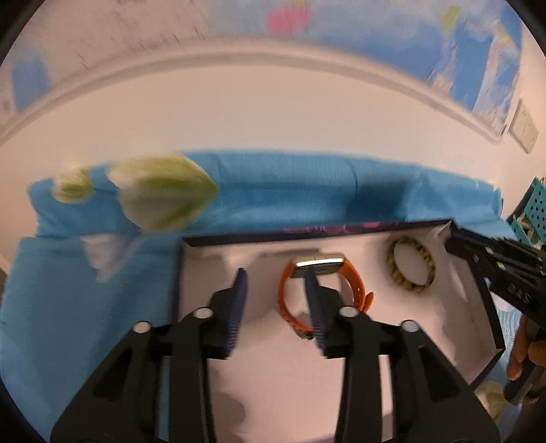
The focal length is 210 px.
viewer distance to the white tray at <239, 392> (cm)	10.1
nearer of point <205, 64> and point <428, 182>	point <205, 64>
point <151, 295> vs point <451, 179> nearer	point <151, 295>
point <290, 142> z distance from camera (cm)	19.9
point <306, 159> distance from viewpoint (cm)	20.5
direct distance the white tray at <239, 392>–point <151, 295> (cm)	9.6
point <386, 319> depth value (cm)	14.2
